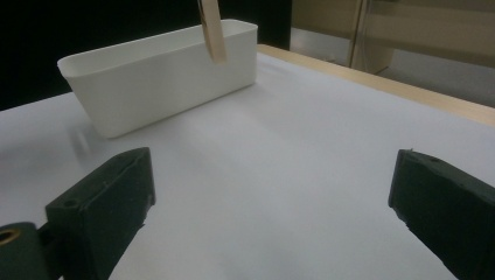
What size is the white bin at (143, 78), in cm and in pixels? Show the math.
Actual span ≈ 26.0 cm
Edge pixels: (78, 99), (255, 55)
Apparent span = √((255 - 78)² + (99 - 55)²) = 182 px
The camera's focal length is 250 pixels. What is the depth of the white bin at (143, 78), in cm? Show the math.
Distance = focal length × actual span / apparent span = 250 × 26.0 / 182 = 35.7 cm
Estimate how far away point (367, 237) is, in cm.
21.0
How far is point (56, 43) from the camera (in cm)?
72.9
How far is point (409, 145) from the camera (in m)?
0.296
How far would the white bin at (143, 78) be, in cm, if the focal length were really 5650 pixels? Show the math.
Distance = focal length × actual span / apparent span = 5650 × 26.0 / 182 = 807.1 cm
